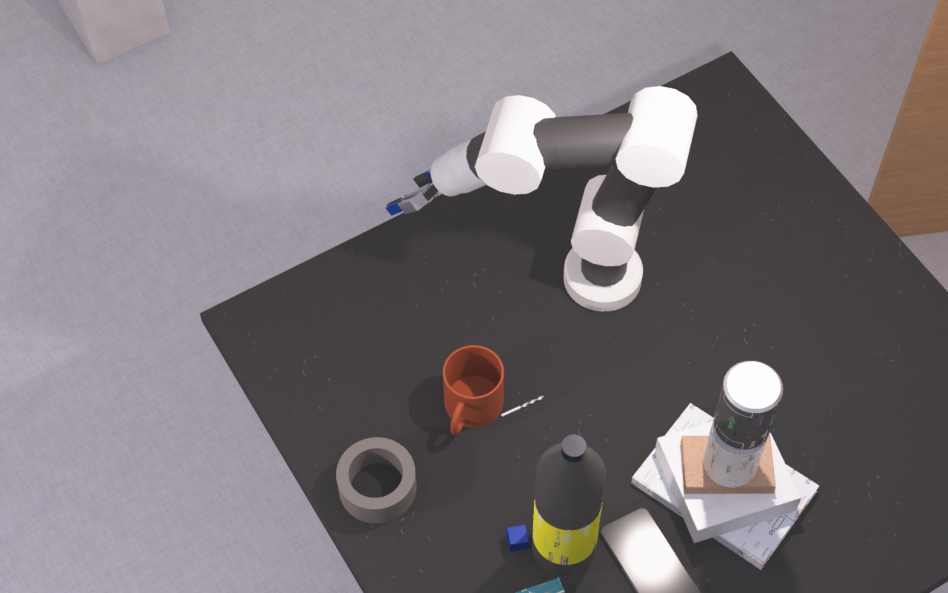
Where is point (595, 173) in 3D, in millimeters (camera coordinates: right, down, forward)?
(193, -197, 2528)

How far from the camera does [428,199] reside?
88.52 inches

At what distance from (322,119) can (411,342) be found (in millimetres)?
1231

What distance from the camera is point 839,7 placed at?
3644mm

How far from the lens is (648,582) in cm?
215.6

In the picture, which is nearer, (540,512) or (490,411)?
(540,512)

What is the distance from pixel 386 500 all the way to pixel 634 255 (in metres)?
0.547

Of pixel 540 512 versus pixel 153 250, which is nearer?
pixel 540 512

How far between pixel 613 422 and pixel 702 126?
1.847 feet

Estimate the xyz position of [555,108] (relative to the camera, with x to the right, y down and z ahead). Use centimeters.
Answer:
(18.0, -41.4, 349.6)

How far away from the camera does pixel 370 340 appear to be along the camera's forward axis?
2370 millimetres

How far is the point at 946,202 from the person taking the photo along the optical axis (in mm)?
3217

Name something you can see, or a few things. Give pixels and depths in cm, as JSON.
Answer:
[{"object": "can", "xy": [747, 405], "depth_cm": 196.1}, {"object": "mug", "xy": [472, 387], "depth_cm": 232.2}]

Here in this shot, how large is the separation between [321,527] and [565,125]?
3.851ft

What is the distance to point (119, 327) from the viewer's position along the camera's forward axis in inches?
126.40

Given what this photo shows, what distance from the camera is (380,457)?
224.7 cm

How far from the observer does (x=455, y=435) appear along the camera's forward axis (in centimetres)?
228.5

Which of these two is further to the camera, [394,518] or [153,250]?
[153,250]
